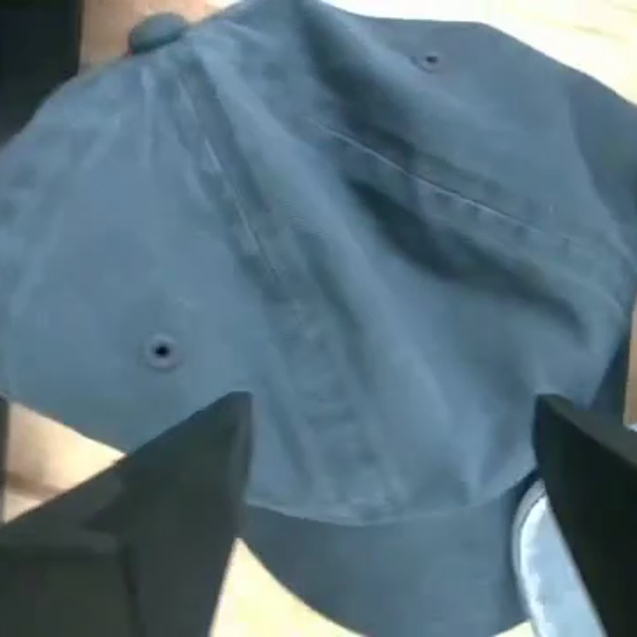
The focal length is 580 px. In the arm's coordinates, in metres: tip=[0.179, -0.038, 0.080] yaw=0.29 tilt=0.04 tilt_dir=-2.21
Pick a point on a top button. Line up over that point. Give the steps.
Top button: at (160, 29)
Going straight down, the gripper lands at: (396, 346)
Error right in the image ≈ -0.060 m
Error up in the image ≈ 0.074 m
Image right, in the arm's axes = (cos(yaw), sin(yaw)) = (cos(0.29), sin(0.29)) = (0.958, 0.286)
Image up, in the arm's axes = (-sin(yaw), cos(yaw)) = (-0.286, 0.958)
Move = error right × image right + error up × image up = -0.060 × (0.958, 0.286) + 0.074 × (-0.286, 0.958) = (-0.079, 0.054) m
Goal = tip + move = (0.179, -0.038) + (-0.079, 0.054) = (0.100, 0.016) m
Distance to move = √((-0.079)² + 0.054²) = 0.096 m
Lined up to begin with (within 0.02 m)? 0.096 ≥ 0.02, so no
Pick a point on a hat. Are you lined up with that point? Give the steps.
Hat: at (317, 213)
Going straight down, the gripper lands at: (396, 346)
Error right in the image ≈ -0.020 m
Error up in the image ≈ 0.031 m
Image right, in the arm's axes = (cos(yaw), sin(yaw)) = (cos(0.29), sin(0.29)) = (0.958, 0.286)
Image up, in the arm's axes = (-sin(yaw), cos(yaw)) = (-0.286, 0.958)
Move = error right × image right + error up × image up = -0.020 × (0.958, 0.286) + 0.031 × (-0.286, 0.958) = (-0.028, 0.024) m
Goal = tip + move = (0.179, -0.038) + (-0.028, 0.024) = (0.151, -0.014) m
Distance to move = √((-0.028)² + 0.024²) = 0.037 m
Lined up (within 0.02 m)? 0.037 ≥ 0.02, so no
